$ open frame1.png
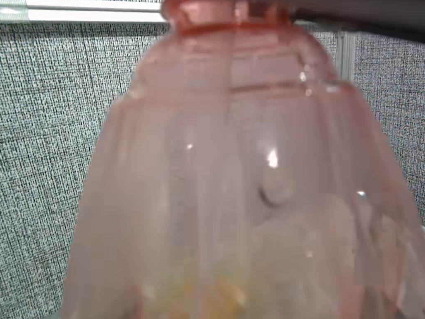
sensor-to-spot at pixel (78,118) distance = 49.8 centimetres.
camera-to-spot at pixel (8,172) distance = 47.6 centimetres.
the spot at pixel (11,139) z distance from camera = 46.2 centimetres.
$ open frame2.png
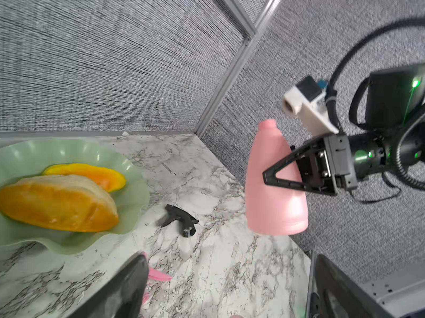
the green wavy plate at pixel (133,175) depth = 40.5 centimetres.
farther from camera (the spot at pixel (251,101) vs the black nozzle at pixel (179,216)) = The spot at pixel (251,101).
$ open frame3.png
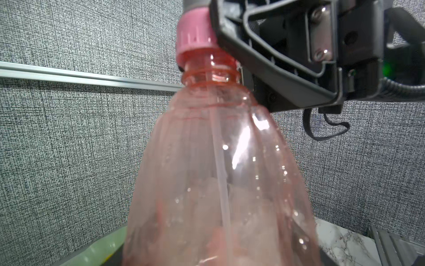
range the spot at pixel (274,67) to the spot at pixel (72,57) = 54.5 centimetres.
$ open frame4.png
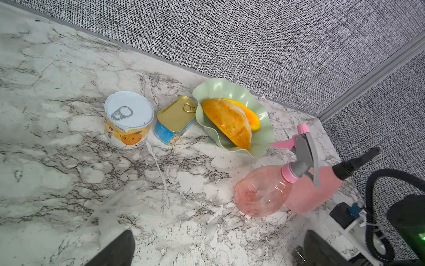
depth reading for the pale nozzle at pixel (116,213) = 24.1 centimetres.
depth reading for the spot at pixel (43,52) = 32.3 centimetres.
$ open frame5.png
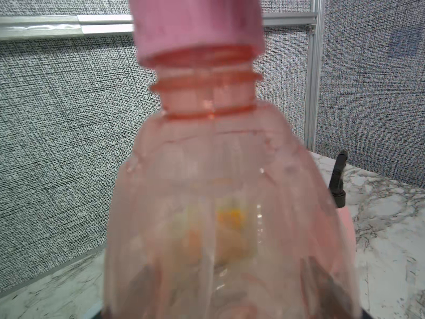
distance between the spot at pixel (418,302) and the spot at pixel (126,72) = 69.6 centimetres.
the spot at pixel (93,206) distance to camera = 50.3 centimetres.
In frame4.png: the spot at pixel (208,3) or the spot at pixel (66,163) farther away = The spot at pixel (208,3).
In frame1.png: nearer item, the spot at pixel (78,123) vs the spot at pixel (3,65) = The spot at pixel (3,65).
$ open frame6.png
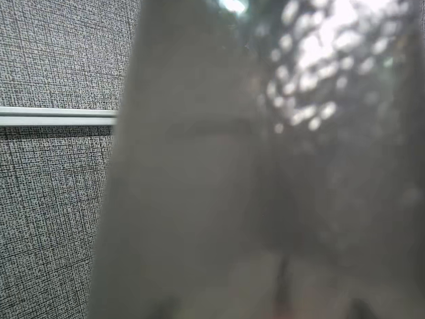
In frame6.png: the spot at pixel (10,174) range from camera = 45.4 centimetres.
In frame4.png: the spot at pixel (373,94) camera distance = 67.2 centimetres.
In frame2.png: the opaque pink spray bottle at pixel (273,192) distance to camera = 20.9 centimetres.
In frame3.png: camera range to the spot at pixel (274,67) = 6.5 centimetres.
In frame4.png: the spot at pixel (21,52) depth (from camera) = 30.4 centimetres.
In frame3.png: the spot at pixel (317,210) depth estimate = 61.9 centimetres.
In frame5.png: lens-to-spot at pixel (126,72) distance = 44.5 centimetres.
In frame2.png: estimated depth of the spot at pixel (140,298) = 8.7 centimetres.
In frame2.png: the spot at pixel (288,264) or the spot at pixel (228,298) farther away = The spot at pixel (288,264).
